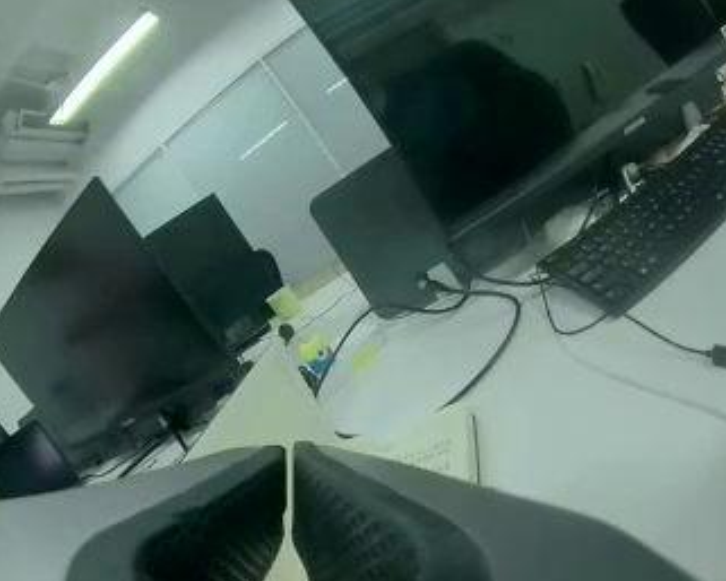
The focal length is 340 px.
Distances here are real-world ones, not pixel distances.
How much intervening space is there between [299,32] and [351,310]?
314.9cm

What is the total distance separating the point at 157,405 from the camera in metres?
0.539

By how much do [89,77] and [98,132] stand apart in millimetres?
1140

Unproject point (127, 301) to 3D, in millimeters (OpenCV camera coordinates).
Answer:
(-372, 22, 464)

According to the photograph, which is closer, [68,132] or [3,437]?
[3,437]

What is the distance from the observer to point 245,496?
0.080 meters

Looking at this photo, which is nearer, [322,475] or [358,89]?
[322,475]

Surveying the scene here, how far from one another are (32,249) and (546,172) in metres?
4.097

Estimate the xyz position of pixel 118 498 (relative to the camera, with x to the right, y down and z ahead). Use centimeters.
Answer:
(-5.2, 4.8, 5.7)

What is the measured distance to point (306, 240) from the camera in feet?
10.595

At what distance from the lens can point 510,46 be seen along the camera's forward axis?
14.41 inches

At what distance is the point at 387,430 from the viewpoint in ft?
1.215

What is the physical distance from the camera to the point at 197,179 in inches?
120.63

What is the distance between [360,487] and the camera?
0.080 m

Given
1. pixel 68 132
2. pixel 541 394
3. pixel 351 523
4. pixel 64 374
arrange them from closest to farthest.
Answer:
1. pixel 351 523
2. pixel 541 394
3. pixel 64 374
4. pixel 68 132

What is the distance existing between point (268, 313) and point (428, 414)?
35.40 inches

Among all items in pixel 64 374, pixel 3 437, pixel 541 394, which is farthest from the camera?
pixel 3 437

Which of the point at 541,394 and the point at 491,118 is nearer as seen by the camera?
the point at 541,394

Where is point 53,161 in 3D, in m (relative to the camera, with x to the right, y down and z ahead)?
(-3.403, -1.463, 2.699)

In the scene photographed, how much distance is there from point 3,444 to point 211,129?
315.2 cm

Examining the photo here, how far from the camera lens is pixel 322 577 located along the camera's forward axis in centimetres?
8.9

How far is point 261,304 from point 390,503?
3.686ft

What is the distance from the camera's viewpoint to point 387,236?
1.822 feet
